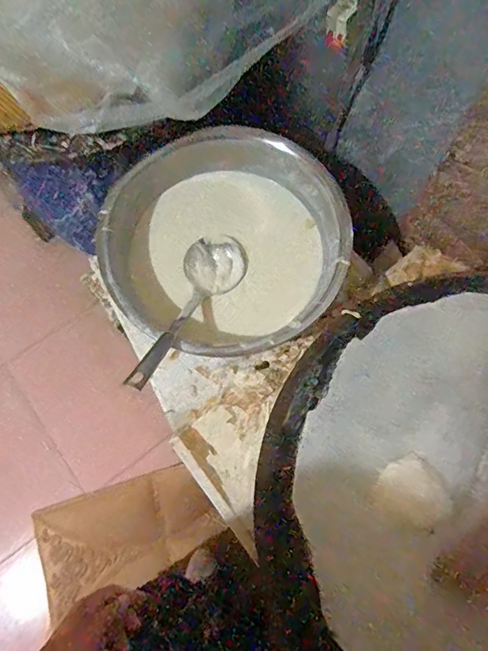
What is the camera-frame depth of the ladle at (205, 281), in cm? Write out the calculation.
Opposite edges: (244, 251), (123, 383)
Real size parallel to the image plane ≈ 28.4 cm
Size in the image = √((244 − 123)² + (383 − 251)²) = 179 px
Focal length ≈ 440 px
Depth = focal length × real size / size in the image = 440 × 28.4 / 179 = 69.8 cm
